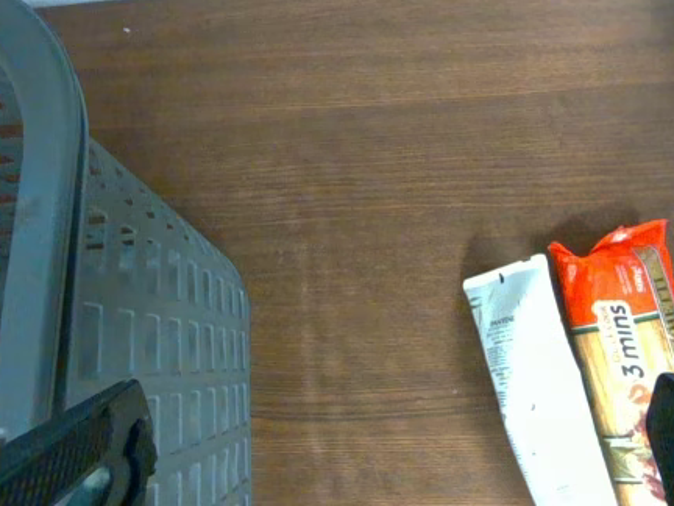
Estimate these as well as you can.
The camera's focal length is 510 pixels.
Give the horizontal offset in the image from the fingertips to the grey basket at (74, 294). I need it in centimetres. 9.6 centimetres left to line up with the grey basket at (74, 294).
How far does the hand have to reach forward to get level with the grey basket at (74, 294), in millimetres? Something like 53 millimetres.
